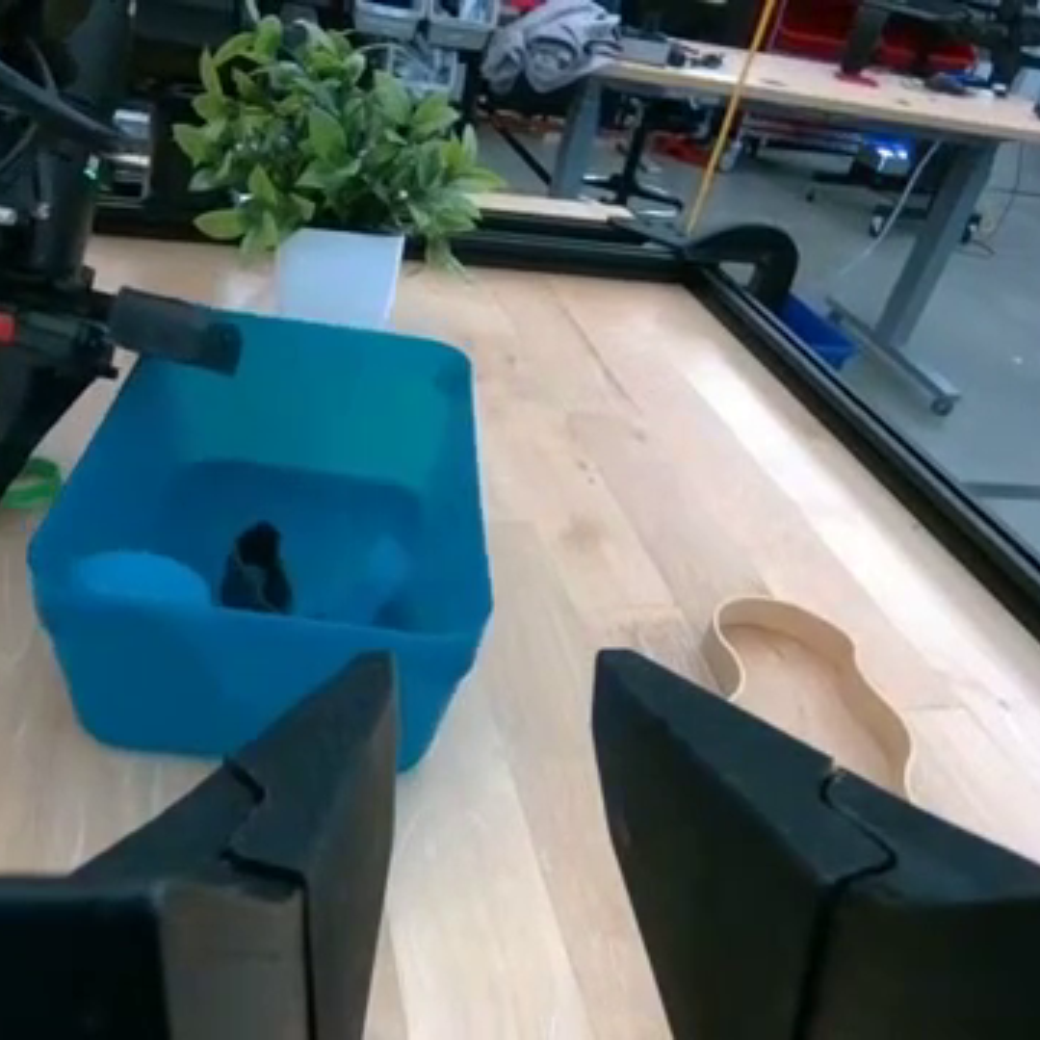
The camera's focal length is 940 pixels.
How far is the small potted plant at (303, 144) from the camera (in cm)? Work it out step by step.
True size ≈ 13.2 cm
Edges: (215, 56), (403, 244)
Size in the image = √((403 - 215)² + (244 - 56)²) = 266 px
Depth = focal length × true size / size in the image = 940 × 13.2 / 266 = 46.6 cm
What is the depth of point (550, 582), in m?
0.38
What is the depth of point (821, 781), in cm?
7.2
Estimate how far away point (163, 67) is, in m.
0.54
